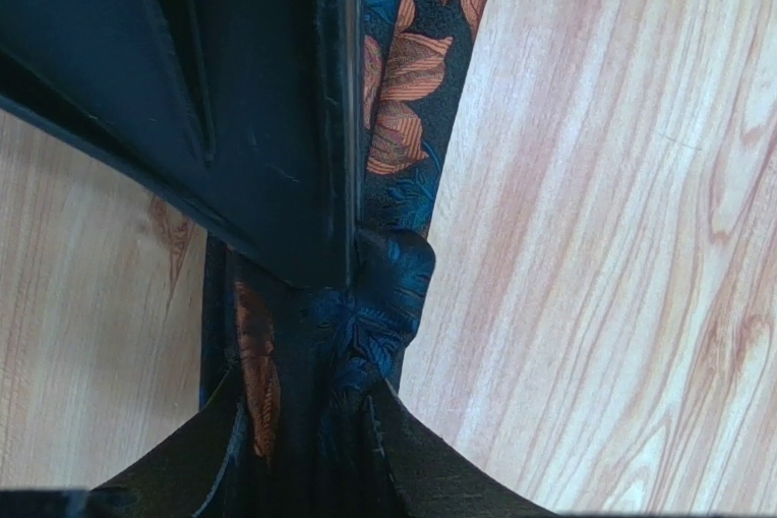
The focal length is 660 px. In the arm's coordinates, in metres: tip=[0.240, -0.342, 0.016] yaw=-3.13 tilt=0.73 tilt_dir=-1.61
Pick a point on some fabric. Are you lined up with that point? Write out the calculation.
Fabric: at (315, 342)
Going straight down, the gripper lands at: (309, 373)
Error right in the image ≈ 0.000 m
Error up in the image ≈ 0.014 m
Image right, in the arm's axes = (cos(yaw), sin(yaw)) = (cos(-3.13), sin(-3.13)) = (-1.000, -0.012)
Image up, in the arm's axes = (-sin(yaw), cos(yaw)) = (0.012, -1.000)
Move = error right · image right + error up · image up = 0.000 · (-1.000, -0.012) + 0.014 · (0.012, -1.000) = (0.000, -0.014) m
Goal = tip + move = (0.240, -0.342) + (0.000, -0.014) = (0.240, -0.356) m
Distance to move = √(0.000² + (-0.014)²) = 0.014 m
Lined up (within 0.02 m)? 0.014 < 0.02, so yes
